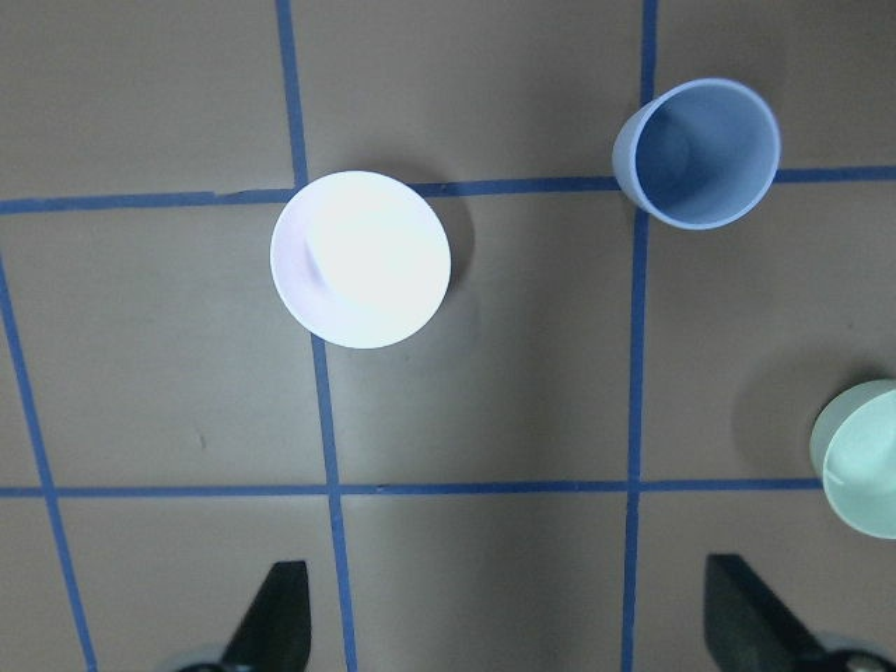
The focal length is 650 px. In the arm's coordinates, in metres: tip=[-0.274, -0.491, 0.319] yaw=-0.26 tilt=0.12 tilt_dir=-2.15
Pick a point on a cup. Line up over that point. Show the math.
Cup: at (854, 433)
Where the gripper would land: (486, 318)
Gap right in the picture ≈ 0.274 m
Gap up in the picture ≈ -0.093 m
Picture right, in the arm's axes = (cos(yaw), sin(yaw)) = (cos(-0.26), sin(-0.26)) = (0.966, -0.257)
Picture up, in the arm's axes = (-sin(yaw), cos(yaw)) = (0.257, 0.966)
Move = gap right · picture right + gap up · picture up = 0.274 · (0.966, -0.257) + (-0.093) · (0.257, 0.966) = (0.241, -0.160) m
Target = tip + move = (-0.274, -0.491) + (0.241, -0.160) = (-0.033, -0.651) m
Length of the move = √(0.241² + (-0.160)²) = 0.289 m
Lined up already (within 0.02 m)? 0.289 ≥ 0.02, so no
